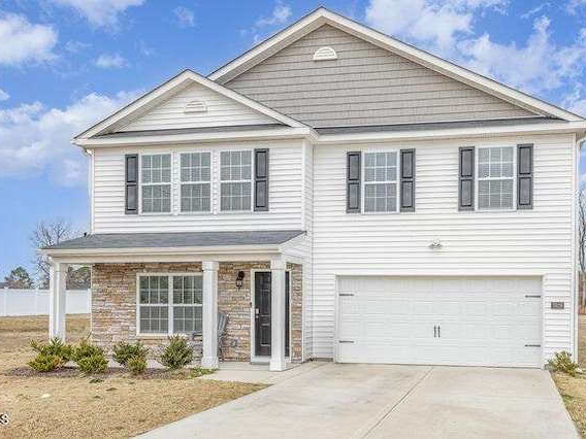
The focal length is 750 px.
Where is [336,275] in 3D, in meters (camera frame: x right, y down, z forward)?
(1.04, 1.33, 17.74)

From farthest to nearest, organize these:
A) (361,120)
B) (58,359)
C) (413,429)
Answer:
(361,120), (58,359), (413,429)

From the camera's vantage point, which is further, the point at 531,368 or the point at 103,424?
the point at 531,368

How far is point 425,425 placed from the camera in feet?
32.3

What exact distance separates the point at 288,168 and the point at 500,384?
668cm

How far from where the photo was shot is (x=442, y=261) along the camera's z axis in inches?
673

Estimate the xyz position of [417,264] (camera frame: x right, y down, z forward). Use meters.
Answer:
(2.87, 1.03, 17.24)

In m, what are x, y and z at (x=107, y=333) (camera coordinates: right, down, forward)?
(-4.47, 2.75, 18.11)

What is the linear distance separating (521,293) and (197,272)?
7.43 m

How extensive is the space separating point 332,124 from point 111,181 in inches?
221

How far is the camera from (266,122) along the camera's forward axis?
17351 mm

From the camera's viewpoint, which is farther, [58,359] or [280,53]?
[280,53]

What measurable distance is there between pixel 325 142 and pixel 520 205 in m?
4.67

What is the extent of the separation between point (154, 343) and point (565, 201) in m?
9.98

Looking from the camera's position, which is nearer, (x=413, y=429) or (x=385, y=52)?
(x=413, y=429)

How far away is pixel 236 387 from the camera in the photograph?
1304 centimetres

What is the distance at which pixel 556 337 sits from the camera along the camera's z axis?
16437mm

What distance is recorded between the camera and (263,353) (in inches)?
683

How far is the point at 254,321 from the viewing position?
17323 millimetres

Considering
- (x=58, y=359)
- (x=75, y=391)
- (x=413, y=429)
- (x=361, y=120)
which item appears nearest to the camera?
(x=413, y=429)

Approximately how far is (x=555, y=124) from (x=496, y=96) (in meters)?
1.69

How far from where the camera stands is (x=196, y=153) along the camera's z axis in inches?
698

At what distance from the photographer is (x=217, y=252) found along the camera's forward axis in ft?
51.7
